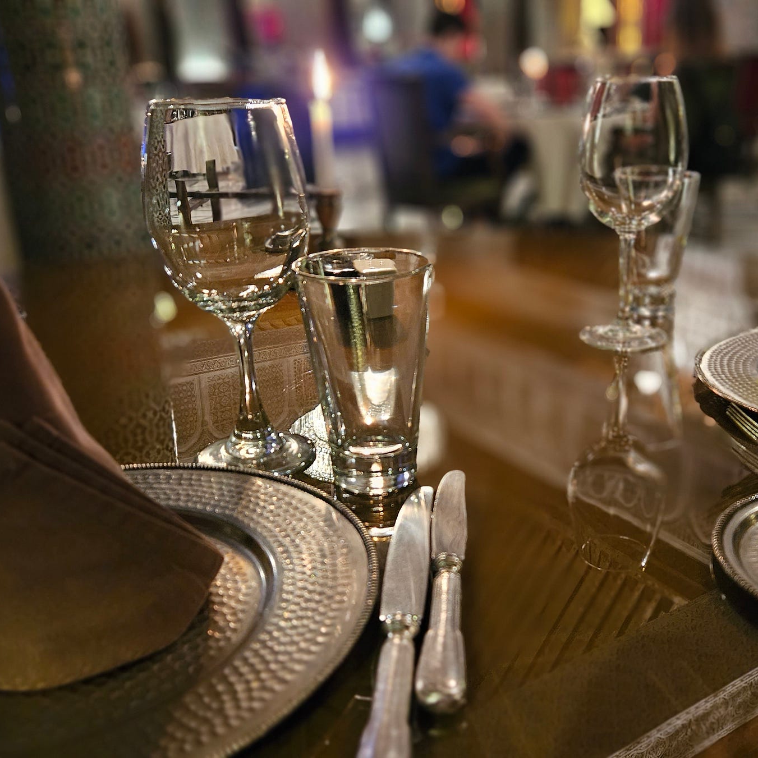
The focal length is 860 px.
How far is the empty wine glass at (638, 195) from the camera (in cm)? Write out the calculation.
Edges: (633, 76), (633, 352)
Actual size parallel to the image plane ≈ 29.6 cm
Size in pixels = 352 − 76 = 276 px
Distance from the camera = focal length × actual size / size in pixels = 860 × 29.6 / 276 = 92.2 cm
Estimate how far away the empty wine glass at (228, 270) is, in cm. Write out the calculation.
Edges: (225, 97), (233, 466)
Actual size parallel to the image plane ≈ 26.7 cm
Size in pixels = √((233 − 225)² + (466 − 97)²) = 369 px
Distance from the camera = focal length × actual size / size in pixels = 860 × 26.7 / 369 = 62.2 cm
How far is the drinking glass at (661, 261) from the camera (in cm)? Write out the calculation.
Edges: (686, 170), (656, 326)
Actual size parallel to the image plane ≈ 18.5 cm
Size in pixels = √((686 − 656)² + (326 − 170)²) = 159 px
Distance from the camera = focal length × actual size / size in pixels = 860 × 18.5 / 159 = 100.1 cm
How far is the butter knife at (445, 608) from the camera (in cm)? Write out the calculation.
Edges: (442, 477), (439, 713)
Actual size parallel to the image plane ≈ 11.8 cm
Size in pixels = √((442 − 439)² + (713 − 477)²) = 236 px
Distance from the camera = focal length × actual size / size in pixels = 860 × 11.8 / 236 = 43.0 cm
